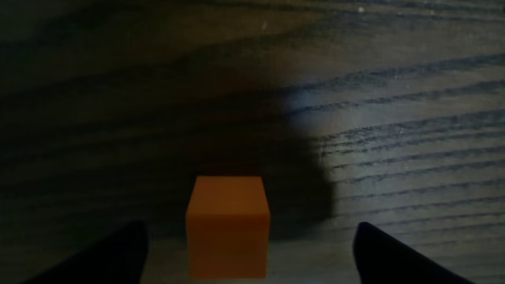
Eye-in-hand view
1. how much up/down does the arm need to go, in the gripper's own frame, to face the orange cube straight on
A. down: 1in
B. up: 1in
B.
